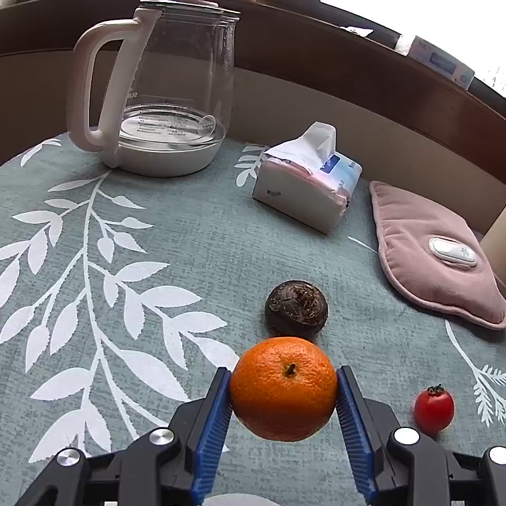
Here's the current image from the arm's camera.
Q: Camera distance of the dark round fruit at [297, 307]? Tell me briefly.
A: The z-distance from the camera to the dark round fruit at [297, 307] is 20.7 centimetres.
Q: Can I get the width of the orange at [282, 383]? Tell me briefly.
A: To fit around the orange at [282, 383], the fingers should spread 3.7 centimetres.
